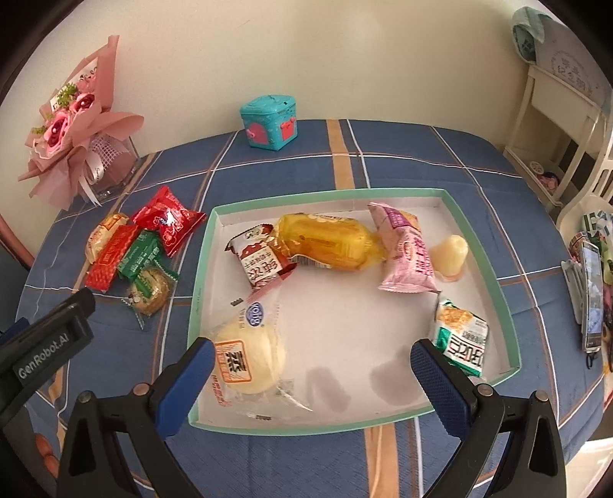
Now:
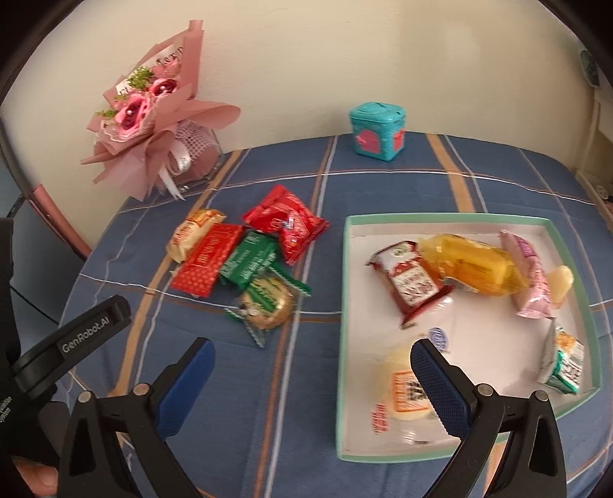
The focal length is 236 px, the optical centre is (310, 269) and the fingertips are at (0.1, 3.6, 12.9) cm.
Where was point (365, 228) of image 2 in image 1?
[232, 217]
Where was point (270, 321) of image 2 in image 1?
[147, 306]
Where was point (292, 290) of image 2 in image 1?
[167, 278]
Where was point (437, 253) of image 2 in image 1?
[280, 231]
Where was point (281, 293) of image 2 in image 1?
[156, 282]
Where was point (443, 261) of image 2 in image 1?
[287, 239]
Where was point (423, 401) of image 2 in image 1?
[242, 373]
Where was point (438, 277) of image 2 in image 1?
[285, 255]
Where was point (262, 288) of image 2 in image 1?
[144, 278]
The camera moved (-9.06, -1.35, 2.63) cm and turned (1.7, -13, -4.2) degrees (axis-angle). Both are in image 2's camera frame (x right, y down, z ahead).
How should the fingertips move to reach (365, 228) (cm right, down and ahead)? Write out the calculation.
Same point in image 1: (232, 217)
Lens distortion: too large to triangulate
Depth ≈ 26.1 cm
Right of the camera ≈ 6.3 cm
Down from the camera ≈ -4.7 cm
From the fingertips = (right, down, depth) - fingertips = (6.3, -4.7, 26.1) - (0.1, 3.6, 12.9) = (6.2, -8.3, 13.2) cm
Between the fingers? no
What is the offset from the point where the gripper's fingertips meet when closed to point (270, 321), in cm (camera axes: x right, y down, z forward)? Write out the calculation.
Same point in image 1: (147, 306)
Lens distortion: too large to triangulate
Depth ≈ 21.9 cm
Right of the camera = (x - centre x) · depth / focal length = (270 - 310) · 21.9 / 236 = -3.7 cm
Down from the camera = (y - centre y) · depth / focal length = (321 - 269) · 21.9 / 236 = 4.8 cm
From the fingertips = (right, down, depth) - fingertips = (-3.7, 4.8, 21.9) - (0.1, 3.6, 12.9) = (-3.8, 1.2, 9.0) cm
Between the fingers? no
